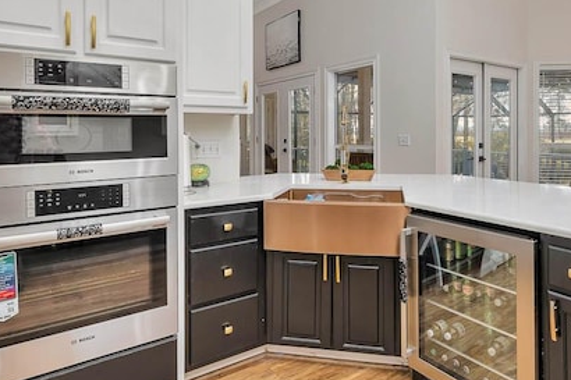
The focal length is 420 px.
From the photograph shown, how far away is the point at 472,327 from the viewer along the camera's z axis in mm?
1853

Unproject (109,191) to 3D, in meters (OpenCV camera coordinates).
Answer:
(-0.75, 0.00, 1.89)

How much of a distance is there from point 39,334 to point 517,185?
100 inches

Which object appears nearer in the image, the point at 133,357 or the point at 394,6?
the point at 133,357

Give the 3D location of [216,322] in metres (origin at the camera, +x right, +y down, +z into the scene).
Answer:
(-0.34, 0.67, 2.24)

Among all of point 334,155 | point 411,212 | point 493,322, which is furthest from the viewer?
point 334,155

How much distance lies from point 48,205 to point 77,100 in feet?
1.43

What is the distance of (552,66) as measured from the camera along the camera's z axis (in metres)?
4.83

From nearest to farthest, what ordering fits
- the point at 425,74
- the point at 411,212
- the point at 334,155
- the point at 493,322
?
1. the point at 493,322
2. the point at 411,212
3. the point at 425,74
4. the point at 334,155

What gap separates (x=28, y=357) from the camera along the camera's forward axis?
1.79 metres

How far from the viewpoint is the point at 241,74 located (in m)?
2.57

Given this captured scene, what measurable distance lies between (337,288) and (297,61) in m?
4.22

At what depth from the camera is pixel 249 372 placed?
2.31 meters

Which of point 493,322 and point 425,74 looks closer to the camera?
point 493,322

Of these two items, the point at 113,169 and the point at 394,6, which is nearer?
the point at 113,169

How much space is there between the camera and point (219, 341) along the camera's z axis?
2.26 m

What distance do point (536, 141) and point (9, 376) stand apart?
5.37m

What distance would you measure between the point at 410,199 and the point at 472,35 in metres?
2.96

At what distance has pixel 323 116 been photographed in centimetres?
535

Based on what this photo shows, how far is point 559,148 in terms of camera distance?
195 inches

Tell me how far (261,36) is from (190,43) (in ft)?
15.2

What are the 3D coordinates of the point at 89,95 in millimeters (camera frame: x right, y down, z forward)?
(-813, -403, 1807)

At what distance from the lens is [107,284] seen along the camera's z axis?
195cm
